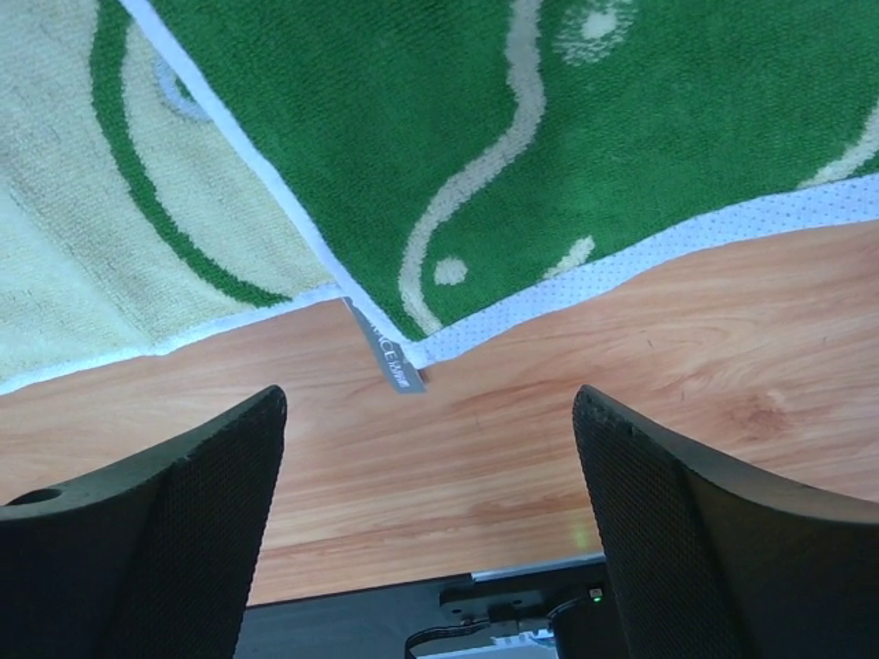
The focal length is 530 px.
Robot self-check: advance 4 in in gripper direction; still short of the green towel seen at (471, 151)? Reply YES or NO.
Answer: NO
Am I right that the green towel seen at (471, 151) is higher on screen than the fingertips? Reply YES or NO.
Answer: YES.
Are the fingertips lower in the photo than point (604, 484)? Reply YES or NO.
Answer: NO.
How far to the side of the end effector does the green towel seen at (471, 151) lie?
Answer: Close to 1.2 cm right.
